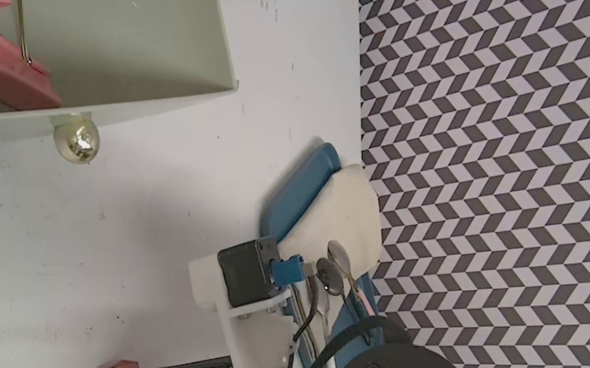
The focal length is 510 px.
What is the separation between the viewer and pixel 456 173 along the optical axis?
32.38 inches

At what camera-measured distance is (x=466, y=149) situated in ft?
2.700

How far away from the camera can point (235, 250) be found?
0.884ft

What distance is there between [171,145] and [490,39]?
57.2 centimetres

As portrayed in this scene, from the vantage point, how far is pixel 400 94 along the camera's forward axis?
2.882 ft

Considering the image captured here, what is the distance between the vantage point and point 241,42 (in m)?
0.550

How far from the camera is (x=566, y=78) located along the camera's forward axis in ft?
2.592

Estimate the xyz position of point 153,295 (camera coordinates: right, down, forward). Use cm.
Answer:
(-10.9, 8.2, 37.7)

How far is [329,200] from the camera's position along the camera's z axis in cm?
65.8

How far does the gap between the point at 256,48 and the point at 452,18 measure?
15.80 inches

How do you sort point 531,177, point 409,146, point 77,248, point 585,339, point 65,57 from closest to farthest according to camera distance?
point 65,57 < point 77,248 < point 585,339 < point 531,177 < point 409,146

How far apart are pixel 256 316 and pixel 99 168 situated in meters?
0.158

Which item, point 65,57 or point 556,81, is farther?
point 556,81

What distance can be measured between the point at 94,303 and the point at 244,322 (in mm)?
119

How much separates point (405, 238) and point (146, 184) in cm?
53.1

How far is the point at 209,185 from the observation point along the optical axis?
46.6cm

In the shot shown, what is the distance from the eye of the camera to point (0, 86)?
0.837 ft

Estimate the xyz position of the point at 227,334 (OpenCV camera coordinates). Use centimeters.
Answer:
(-3.6, 7.7, 26.6)

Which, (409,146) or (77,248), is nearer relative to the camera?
(77,248)

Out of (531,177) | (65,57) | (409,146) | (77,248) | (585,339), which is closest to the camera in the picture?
(65,57)

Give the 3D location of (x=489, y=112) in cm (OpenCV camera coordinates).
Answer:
(26.5, -8.3, 82.1)

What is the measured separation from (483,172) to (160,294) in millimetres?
566
